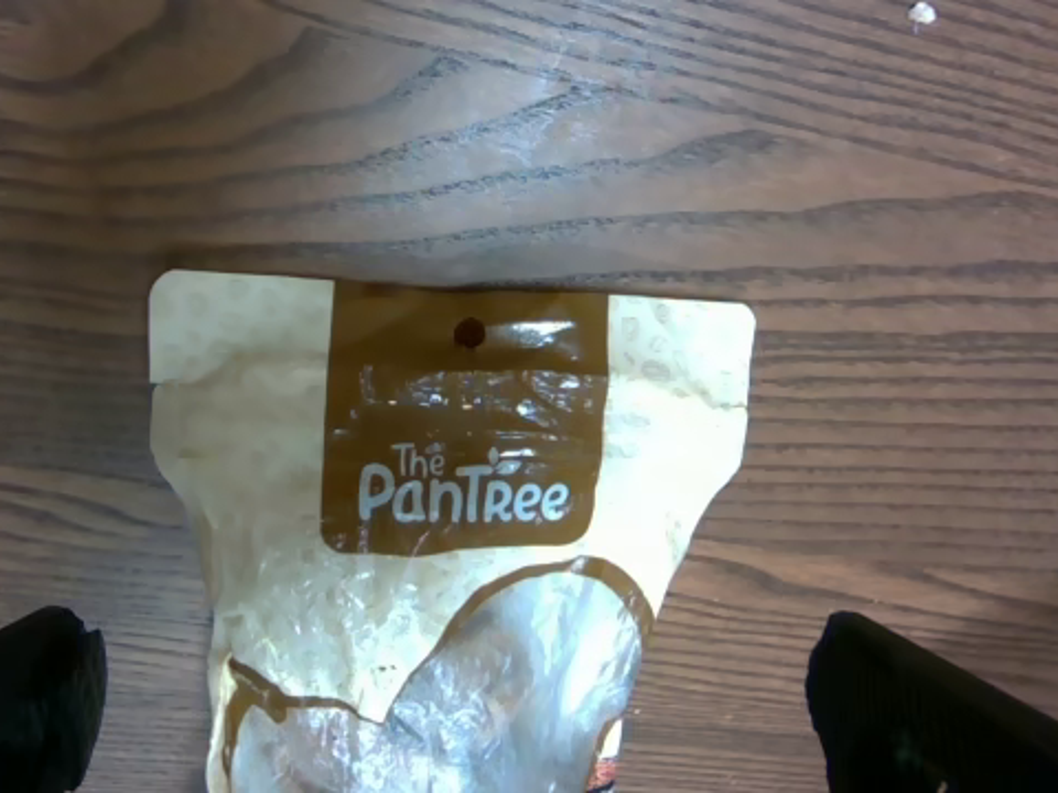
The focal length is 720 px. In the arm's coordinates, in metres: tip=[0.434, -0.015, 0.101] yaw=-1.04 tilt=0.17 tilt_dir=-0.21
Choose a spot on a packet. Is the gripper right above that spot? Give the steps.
Packet: at (446, 454)
Going straight down, the gripper lands at: (389, 432)
Gap right in the picture ≈ 0.014 m
Gap up in the picture ≈ -0.006 m
Picture right, in the arm's axes = (cos(yaw), sin(yaw)) = (cos(-1.04), sin(-1.04)) = (0.506, -0.862)
Picture up, in the arm's axes = (-sin(yaw), cos(yaw)) = (0.862, 0.506)
Move = gap right * picture right + gap up * picture up = 0.014 * (0.506, -0.862) + (-0.006) * (0.862, 0.506) = (0.002, -0.015) m
New position = tip + move = (0.434, -0.015) + (0.002, -0.015) = (0.436, -0.030) m
Distance to move = sqrt(0.002^2 + (-0.015)^2) = 0.015 m
Lined up (within 0.02 m)? 0.015 < 0.02, so yes
